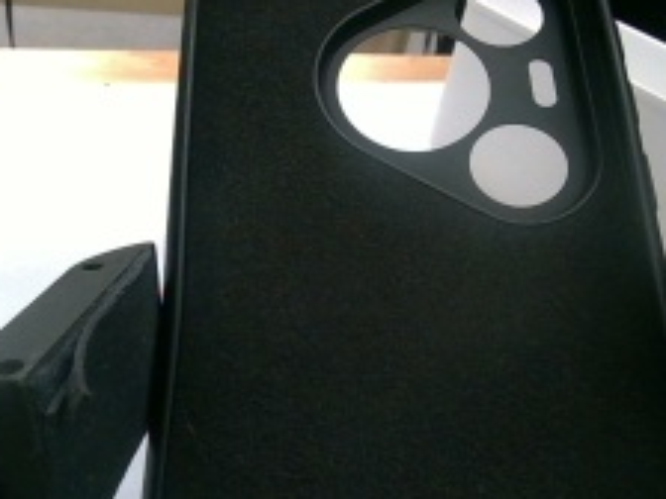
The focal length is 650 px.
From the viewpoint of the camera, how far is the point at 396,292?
3.61 inches

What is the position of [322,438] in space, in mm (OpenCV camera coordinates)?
(-1, 24, 82)

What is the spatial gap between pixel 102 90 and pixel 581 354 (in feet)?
1.129

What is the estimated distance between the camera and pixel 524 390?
0.276ft

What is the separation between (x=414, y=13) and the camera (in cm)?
12.1

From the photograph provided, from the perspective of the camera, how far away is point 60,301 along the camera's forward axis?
75mm

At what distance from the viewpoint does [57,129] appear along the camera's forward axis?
1.069ft

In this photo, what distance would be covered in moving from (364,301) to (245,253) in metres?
0.019

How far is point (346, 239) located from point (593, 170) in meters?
0.039

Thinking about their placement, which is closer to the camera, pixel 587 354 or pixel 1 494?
pixel 1 494

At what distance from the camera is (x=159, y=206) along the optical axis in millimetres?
290

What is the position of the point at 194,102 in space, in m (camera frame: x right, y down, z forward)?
(-0.022, -0.023, 0.104)

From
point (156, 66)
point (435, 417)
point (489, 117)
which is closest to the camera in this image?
point (435, 417)

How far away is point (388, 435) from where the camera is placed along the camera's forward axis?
0.082 m

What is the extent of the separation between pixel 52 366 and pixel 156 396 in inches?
0.93

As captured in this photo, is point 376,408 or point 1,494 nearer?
point 1,494

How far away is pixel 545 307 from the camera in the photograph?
8.9 cm

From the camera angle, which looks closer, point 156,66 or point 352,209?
point 352,209

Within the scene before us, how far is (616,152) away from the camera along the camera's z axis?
3.84 inches

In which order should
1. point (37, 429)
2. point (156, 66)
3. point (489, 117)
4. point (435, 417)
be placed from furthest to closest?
point (156, 66) > point (489, 117) > point (435, 417) > point (37, 429)

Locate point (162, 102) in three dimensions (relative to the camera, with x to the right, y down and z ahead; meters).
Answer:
(-0.098, -0.084, 0.375)

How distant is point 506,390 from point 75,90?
341 mm
